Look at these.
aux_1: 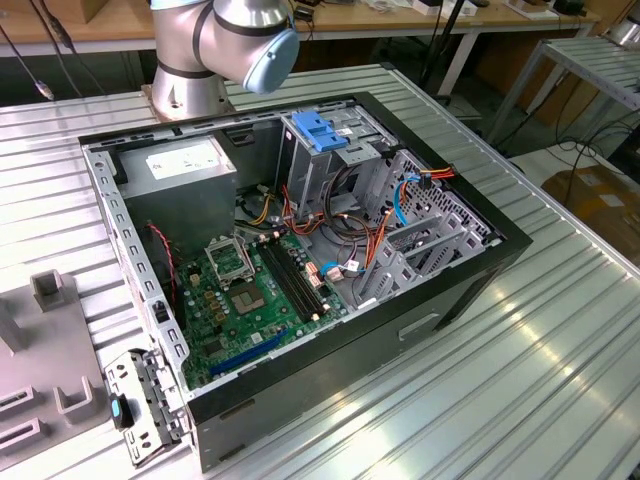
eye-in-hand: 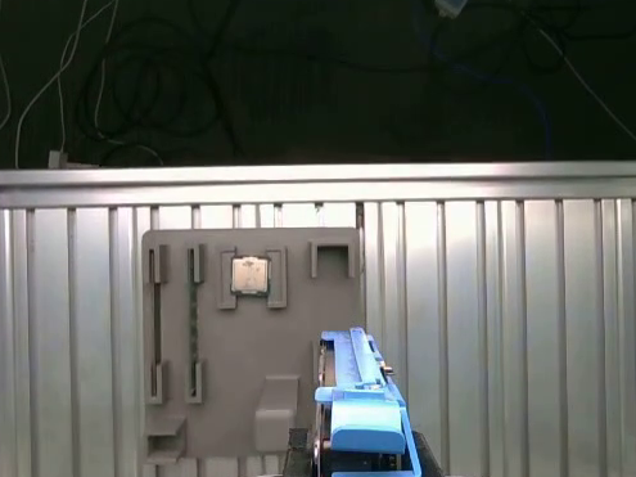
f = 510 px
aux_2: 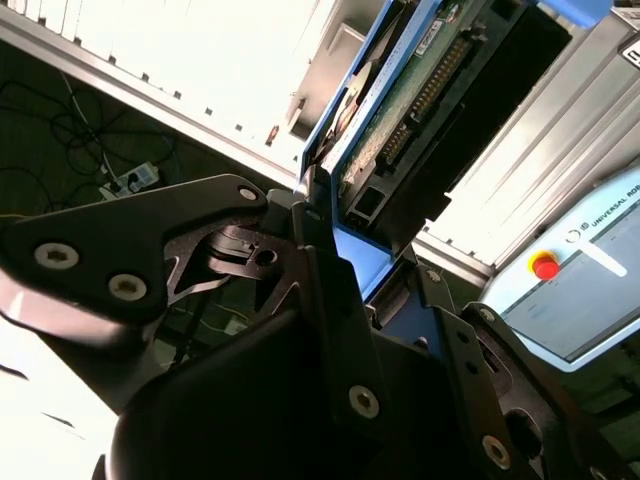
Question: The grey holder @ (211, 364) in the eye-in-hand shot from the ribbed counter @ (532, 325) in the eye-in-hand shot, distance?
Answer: 31.4 cm.

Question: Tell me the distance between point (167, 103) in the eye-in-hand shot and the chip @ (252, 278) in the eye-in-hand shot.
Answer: 98.8 cm.

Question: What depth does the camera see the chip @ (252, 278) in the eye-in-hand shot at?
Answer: 47.1 cm.

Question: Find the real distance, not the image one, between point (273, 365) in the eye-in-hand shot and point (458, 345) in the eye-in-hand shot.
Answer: 18.1 cm.

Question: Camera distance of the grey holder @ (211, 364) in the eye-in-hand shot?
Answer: 47.8 cm.

